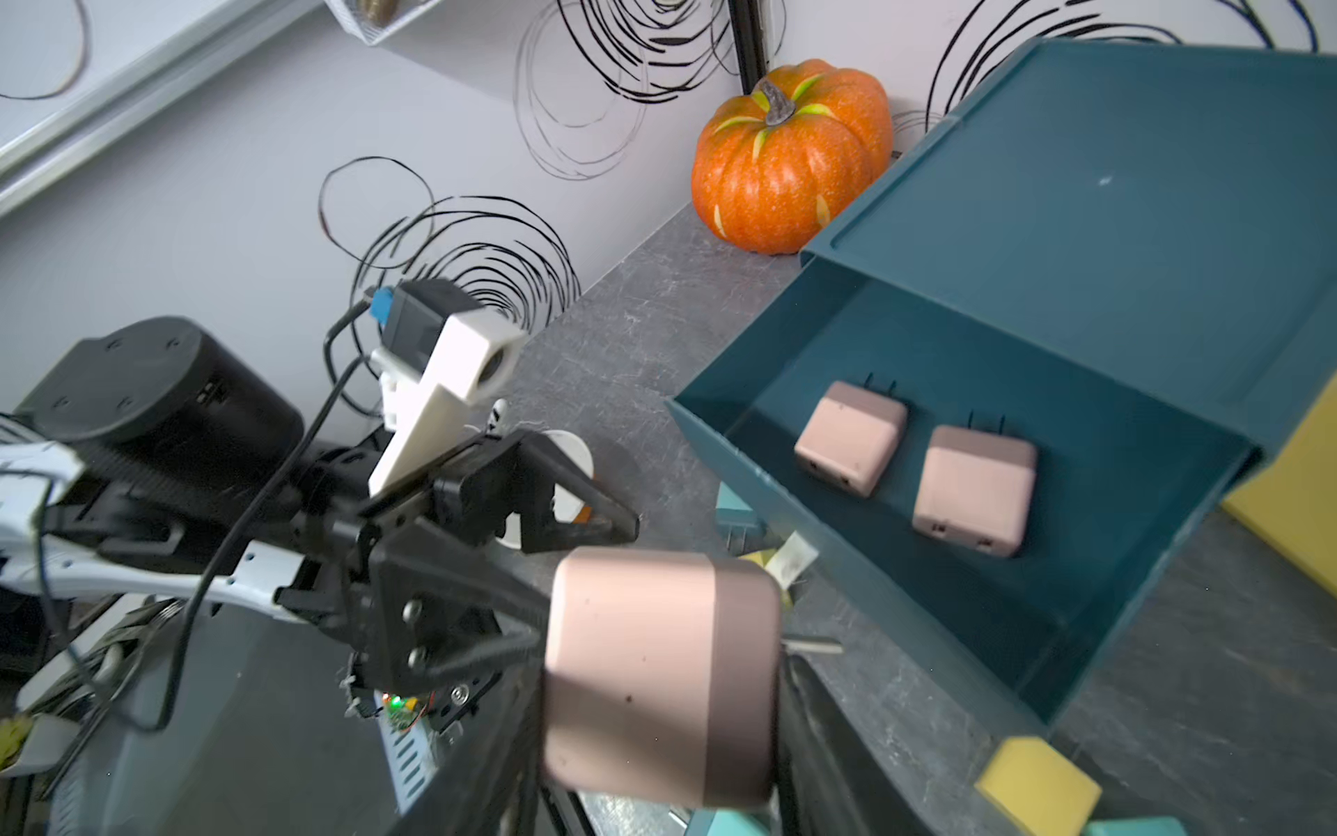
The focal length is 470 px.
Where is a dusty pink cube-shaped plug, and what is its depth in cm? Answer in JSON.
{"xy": [856, 425], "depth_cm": 23.9}
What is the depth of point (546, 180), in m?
0.65
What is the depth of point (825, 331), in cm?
30.4
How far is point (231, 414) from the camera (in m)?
0.19
